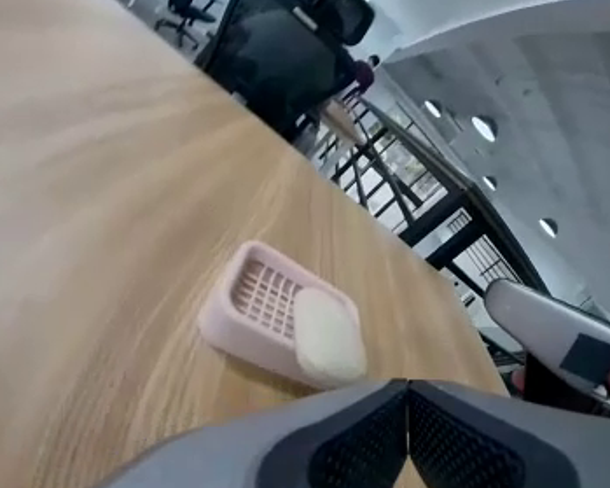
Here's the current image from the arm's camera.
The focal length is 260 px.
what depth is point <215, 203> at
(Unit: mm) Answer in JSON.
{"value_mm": 276}
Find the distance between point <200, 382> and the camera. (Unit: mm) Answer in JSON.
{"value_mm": 150}
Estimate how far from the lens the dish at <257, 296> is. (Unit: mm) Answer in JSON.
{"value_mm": 190}
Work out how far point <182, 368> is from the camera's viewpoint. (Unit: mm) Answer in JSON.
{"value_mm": 150}
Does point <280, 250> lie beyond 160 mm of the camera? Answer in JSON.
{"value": true}
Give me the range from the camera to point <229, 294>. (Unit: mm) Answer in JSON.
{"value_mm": 173}
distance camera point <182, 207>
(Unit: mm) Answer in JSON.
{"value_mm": 243}
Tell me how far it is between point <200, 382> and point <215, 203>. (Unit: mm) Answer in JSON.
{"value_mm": 174}
